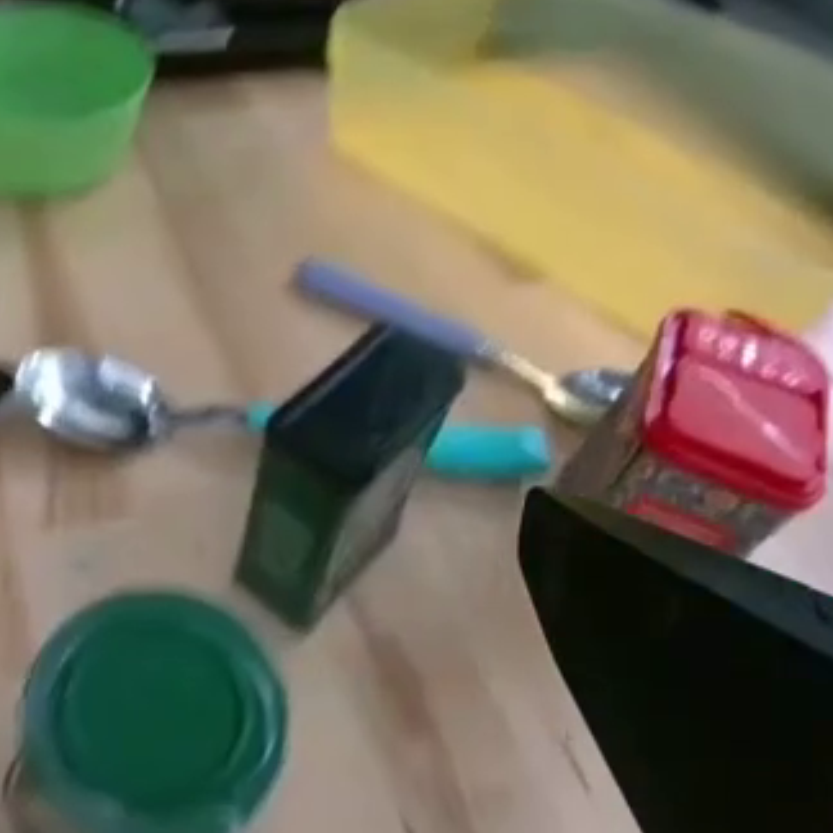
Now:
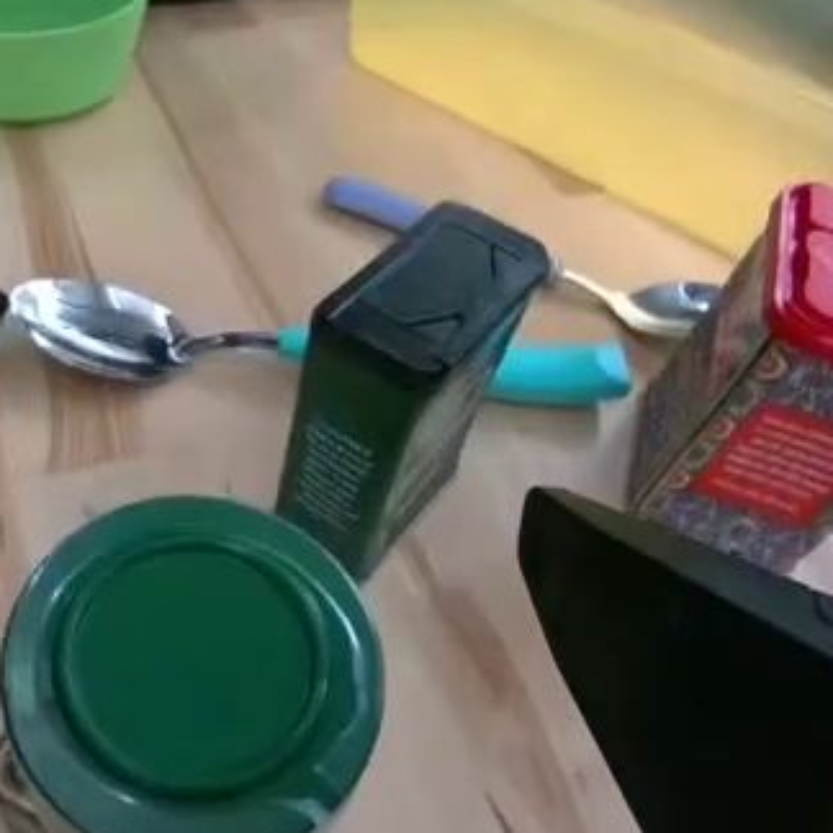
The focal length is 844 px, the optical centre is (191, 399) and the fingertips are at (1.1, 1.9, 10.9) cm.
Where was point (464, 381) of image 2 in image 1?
[392, 475]
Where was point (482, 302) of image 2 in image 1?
[403, 417]
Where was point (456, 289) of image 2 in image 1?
[382, 406]
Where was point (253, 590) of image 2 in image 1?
[199, 660]
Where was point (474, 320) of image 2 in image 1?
[397, 432]
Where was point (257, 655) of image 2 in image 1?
[201, 709]
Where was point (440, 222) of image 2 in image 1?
[375, 344]
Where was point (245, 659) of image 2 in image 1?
[192, 712]
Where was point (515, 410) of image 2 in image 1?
[451, 483]
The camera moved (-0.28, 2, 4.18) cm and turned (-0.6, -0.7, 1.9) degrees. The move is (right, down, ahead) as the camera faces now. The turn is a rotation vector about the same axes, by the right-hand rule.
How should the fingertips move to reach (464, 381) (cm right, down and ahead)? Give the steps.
In image 1: (392, 475)
Lens distortion: small
With the camera's turn undone = (392, 475) rotated by (0.6, 0.7, -1.9) degrees = (405, 459)
Disparity in y = 459 - 381 = 78 px
Pixels from centre = 459 - 399 = 60 px
Depth = (focal length * move down - pixels from centre * move ahead) / disparity = (844 * 2 - 60 * 4.18) / 78 = (1688 - 250.8) / 78 = 1437.2 / 78 = 18.4 cm
Right of the camera = (x - centre x) * depth / focal length = (464 - 191) * 18.4 / 844 = 6.0 cm
Down from the camera = (y - centre y) * depth / focal length = (381 - 399) * 18.4 / 844 = -0.4 cm
From the fingertips = (right, down, depth) - fingertips = (6.0, -0.4, 18.4) - (1.1, 1.9, 10.9) = (4.9, -2.3, 7.5) cm
If I closed now, would that point be between the fingertips? no
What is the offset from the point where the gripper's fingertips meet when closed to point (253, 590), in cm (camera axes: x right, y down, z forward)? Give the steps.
In image 1: (199, 660)
Lens distortion: small
With the camera's turn undone = (199, 660) rotated by (0.6, 0.7, -1.9) degrees = (218, 650)
Disparity in y = 650 - 590 = 60 px
Pixels from centre = 650 - 399 = 251 px
Depth = (focal length * move down - pixels from centre * move ahead) / disparity = (844 * 2 - 251 * 4.18) / 60 = (1688 - 1049.18) / 60 = 638.82 / 60 = 10.6 cm
Right of the camera = (x - centre x) * depth / focal length = (253 - 191) * 10.6 / 844 = 0.8 cm
Down from the camera = (y - centre y) * depth / focal length = (590 - 399) * 10.6 / 844 = 2.4 cm
From the fingertips = (right, down, depth) - fingertips = (0.8, 2.4, 10.6) - (1.1, 1.9, 10.9) = (-0.3, 0.5, -0.3) cm
If I closed now, would that point be between the fingertips? yes
